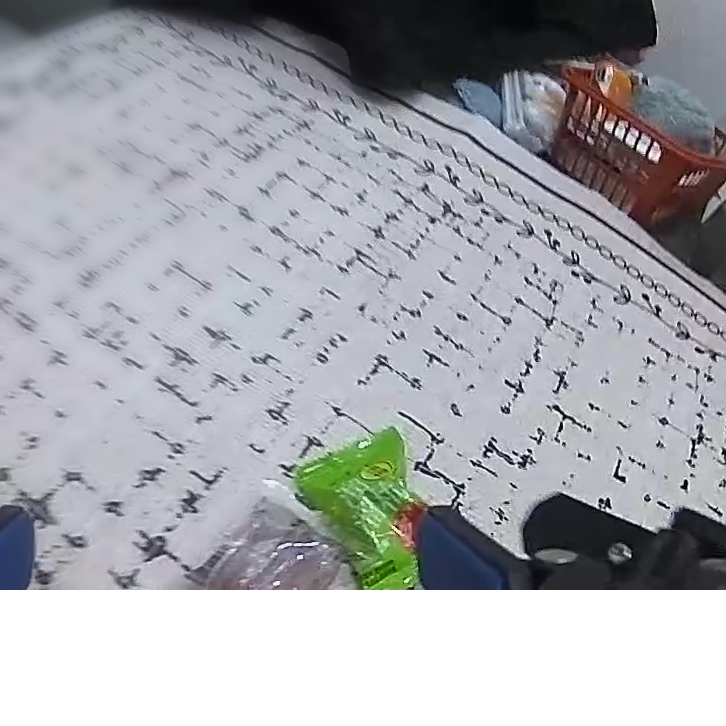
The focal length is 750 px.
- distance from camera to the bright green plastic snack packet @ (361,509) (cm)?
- approx. 27.2 cm
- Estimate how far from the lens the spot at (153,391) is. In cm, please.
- approx. 30.0 cm
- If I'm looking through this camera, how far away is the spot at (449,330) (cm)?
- approx. 37.9 cm
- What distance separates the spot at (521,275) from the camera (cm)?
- approx. 43.2 cm
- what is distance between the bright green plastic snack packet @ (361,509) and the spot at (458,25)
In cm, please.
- approx. 41.6 cm
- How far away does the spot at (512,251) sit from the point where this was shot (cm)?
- approx. 44.7 cm
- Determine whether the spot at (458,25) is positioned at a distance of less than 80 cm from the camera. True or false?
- true
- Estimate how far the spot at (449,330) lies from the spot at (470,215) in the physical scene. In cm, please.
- approx. 10.7 cm
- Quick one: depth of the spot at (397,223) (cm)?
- approx. 42.5 cm
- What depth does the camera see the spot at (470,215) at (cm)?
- approx. 46.0 cm
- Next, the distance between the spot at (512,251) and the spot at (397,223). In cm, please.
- approx. 7.6 cm
